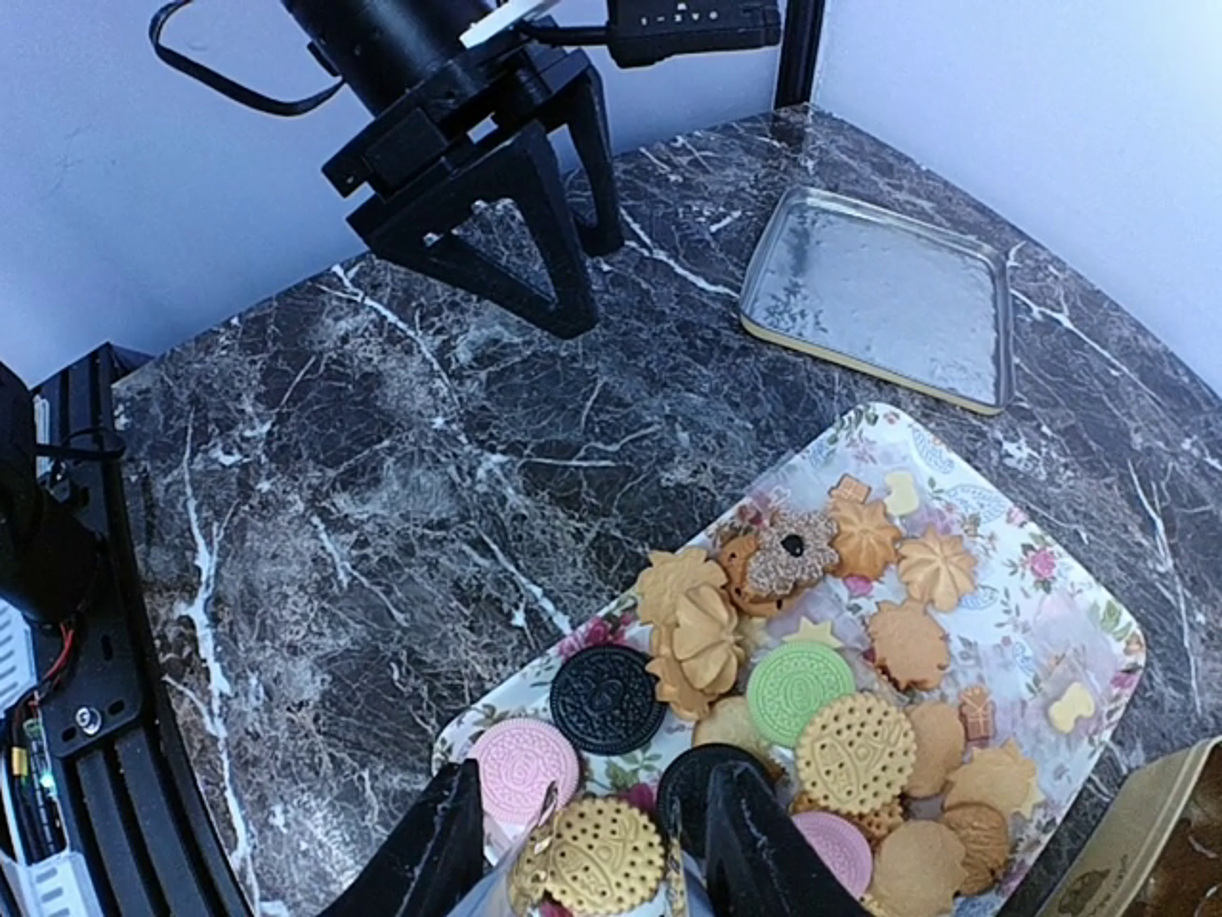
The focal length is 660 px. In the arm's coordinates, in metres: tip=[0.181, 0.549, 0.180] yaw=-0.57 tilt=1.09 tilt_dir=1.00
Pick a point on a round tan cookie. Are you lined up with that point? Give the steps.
Round tan cookie: at (608, 872)
Where the gripper would land if lowered straight down: (596, 844)
Offset right in the picture ≈ 0.005 m
Offset up in the picture ≈ -0.011 m
Picture right, in the arm's axes = (cos(yaw), sin(yaw)) = (cos(-0.57), sin(-0.57)) = (0.842, -0.540)
Picture up, in the arm's axes = (-sin(yaw), cos(yaw)) = (0.540, 0.842)
Move = offset right * picture right + offset up * picture up = 0.005 * (0.842, -0.540) + (-0.011) * (0.540, 0.842) = (-0.002, -0.012) m
Goal = tip + move = (0.181, 0.549) + (-0.002, -0.012) = (0.179, 0.537) m
Length of the move = sqrt((-0.002)^2 + (-0.012)^2) = 0.012 m
Lined up (within 0.02 m)? 0.012 < 0.02, so yes
